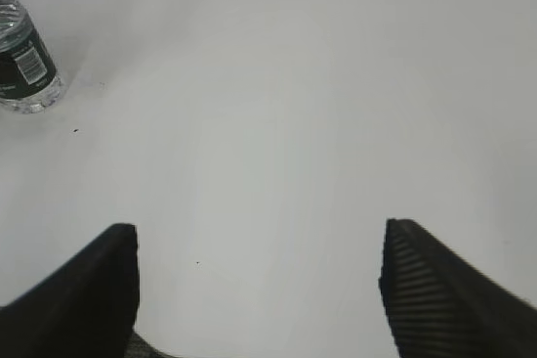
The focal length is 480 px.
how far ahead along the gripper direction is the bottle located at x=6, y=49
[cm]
Around 30.5 cm

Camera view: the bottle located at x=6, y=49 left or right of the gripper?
Left

